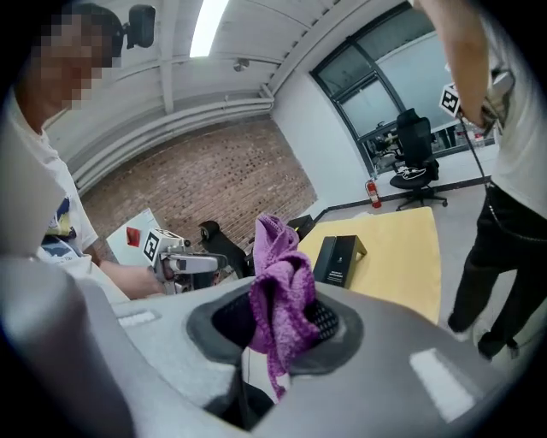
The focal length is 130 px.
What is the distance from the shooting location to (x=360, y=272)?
0.32 meters

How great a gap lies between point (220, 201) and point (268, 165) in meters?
1.02

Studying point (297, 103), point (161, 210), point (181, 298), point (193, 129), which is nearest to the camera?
point (181, 298)

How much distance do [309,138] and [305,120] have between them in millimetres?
321

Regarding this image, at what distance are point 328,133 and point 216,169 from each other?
5.908ft

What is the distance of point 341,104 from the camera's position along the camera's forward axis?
1.59 meters

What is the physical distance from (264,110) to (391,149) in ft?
7.54

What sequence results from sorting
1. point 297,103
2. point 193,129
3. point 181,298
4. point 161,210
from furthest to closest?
point 297,103
point 193,129
point 161,210
point 181,298

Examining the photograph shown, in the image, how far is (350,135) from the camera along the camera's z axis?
5.621 ft

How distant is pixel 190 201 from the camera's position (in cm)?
147.6

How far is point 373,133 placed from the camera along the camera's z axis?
4.882ft

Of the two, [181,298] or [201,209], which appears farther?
[201,209]

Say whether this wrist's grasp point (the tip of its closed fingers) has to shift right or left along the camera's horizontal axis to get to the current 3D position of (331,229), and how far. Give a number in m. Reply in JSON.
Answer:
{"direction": "right", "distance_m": 0.279}

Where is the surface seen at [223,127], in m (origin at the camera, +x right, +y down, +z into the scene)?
(-0.906, -1.435, 1.792)

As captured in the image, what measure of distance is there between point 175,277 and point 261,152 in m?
2.24

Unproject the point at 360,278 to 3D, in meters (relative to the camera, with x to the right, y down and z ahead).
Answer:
(0.222, 0.171, 0.301)

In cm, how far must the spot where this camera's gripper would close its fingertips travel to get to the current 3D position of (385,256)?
38.2

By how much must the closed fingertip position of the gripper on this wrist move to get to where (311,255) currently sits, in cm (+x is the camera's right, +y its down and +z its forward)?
(14.7, 11.7, 42.9)

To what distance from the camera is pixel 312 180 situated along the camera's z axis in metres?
2.52

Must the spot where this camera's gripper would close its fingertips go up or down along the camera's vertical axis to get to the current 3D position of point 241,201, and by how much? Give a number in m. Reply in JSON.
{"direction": "up", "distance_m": 0.262}

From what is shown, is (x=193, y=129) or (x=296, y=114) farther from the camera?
(x=296, y=114)

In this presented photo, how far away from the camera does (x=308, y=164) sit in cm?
238.3

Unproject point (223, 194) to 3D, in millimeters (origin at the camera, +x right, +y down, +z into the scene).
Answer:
(-775, -295, 1721)

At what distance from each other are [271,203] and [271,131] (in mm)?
1432

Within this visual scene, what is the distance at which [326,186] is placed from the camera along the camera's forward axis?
2365 mm

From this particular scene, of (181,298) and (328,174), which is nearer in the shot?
(181,298)

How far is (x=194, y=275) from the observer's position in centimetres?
21.6
